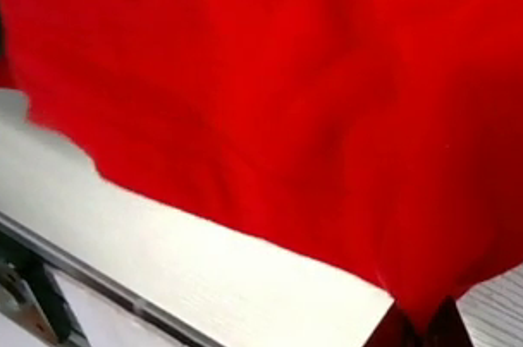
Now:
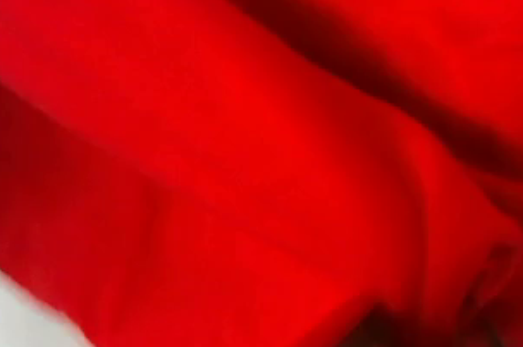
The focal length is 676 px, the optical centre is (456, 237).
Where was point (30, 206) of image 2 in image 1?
out of view
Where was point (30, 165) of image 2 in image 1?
out of view
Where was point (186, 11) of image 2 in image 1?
out of view
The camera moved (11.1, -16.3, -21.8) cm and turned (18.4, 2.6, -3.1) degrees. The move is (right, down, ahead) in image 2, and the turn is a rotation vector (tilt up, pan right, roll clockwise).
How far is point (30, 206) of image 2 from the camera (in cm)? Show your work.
In image 1: out of view, so can't triangulate
Depth by eye ≈ 25.1 cm
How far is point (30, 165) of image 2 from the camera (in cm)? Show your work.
In image 1: out of view, so can't triangulate
Depth by eye ≈ 24.7 cm
